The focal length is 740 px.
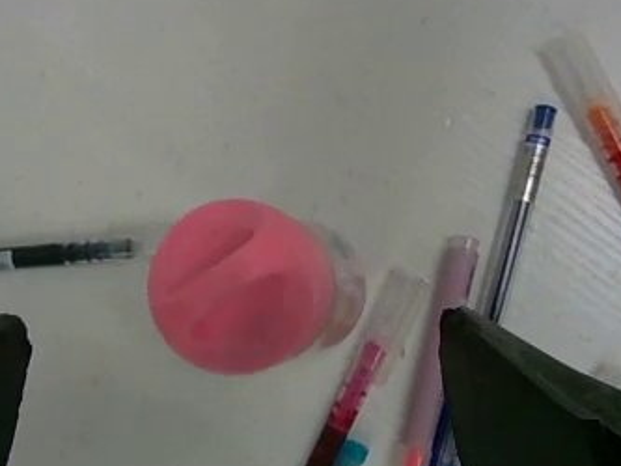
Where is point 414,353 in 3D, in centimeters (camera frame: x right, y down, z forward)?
(3.9, 4.6, 28.3)

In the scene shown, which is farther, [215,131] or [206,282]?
[215,131]

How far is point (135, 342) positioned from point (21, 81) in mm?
126

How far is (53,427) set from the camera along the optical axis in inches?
11.80

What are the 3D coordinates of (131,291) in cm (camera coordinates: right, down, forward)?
(-7.4, 2.4, 30.0)

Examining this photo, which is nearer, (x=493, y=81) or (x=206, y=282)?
(x=206, y=282)

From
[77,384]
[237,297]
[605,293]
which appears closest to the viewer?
[237,297]

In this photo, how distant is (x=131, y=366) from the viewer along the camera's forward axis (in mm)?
298

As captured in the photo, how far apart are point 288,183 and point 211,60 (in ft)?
0.202

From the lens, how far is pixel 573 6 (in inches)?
11.27

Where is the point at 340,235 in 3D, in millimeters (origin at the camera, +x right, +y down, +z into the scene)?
(11, 1, 290)

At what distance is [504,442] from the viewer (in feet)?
0.366

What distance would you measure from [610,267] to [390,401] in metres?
0.094

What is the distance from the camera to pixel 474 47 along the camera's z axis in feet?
0.950

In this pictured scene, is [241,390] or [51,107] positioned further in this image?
[51,107]

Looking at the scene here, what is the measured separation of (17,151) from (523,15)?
0.707 feet

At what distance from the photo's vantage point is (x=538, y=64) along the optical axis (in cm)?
28.6

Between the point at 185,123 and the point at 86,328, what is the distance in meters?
0.095

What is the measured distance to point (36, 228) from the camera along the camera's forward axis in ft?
1.011

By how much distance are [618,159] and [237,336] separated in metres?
0.174

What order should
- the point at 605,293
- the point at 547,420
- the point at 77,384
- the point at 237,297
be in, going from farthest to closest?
the point at 77,384 → the point at 605,293 → the point at 237,297 → the point at 547,420

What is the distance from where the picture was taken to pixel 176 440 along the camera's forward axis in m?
0.292

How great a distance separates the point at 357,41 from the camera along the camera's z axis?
296mm
